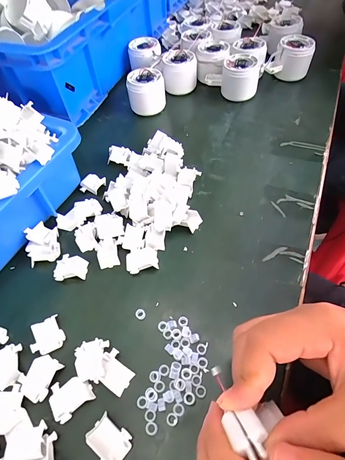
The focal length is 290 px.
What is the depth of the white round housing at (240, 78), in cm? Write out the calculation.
Endpoints: (239, 53), (239, 102)
Actual span ~ 7.8 cm
Span in the image = 102 - 53 = 49 px
Depth = focal length * actual span / span in the image = 290 * 7.8 / 49 = 46.2 cm
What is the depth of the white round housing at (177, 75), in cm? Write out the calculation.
Endpoints: (178, 49), (178, 95)
Actual span ~ 8.0 cm
Span in the image = 95 - 49 = 46 px
Depth = focal length * actual span / span in the image = 290 * 8.0 / 46 = 50.4 cm
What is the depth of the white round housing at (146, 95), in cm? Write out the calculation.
Endpoints: (146, 68), (146, 116)
Actual span ~ 7.8 cm
Span in the image = 116 - 68 = 48 px
Depth = focal length * actual span / span in the image = 290 * 7.8 / 48 = 47.1 cm
